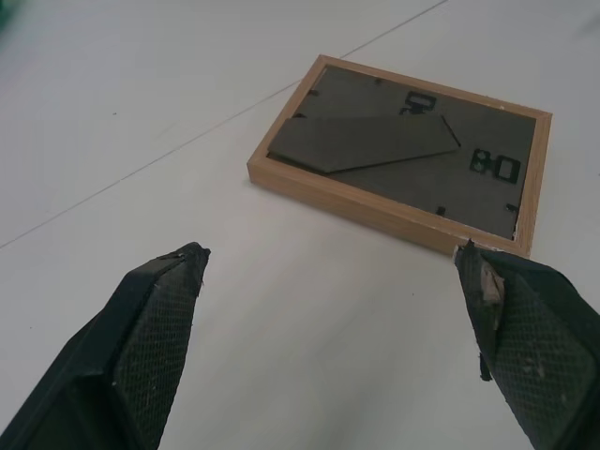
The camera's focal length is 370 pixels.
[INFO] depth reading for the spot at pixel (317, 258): 22 cm
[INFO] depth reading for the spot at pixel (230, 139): 27 cm
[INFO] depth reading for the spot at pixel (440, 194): 21 cm
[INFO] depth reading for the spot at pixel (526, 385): 7 cm
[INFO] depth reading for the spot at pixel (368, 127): 24 cm
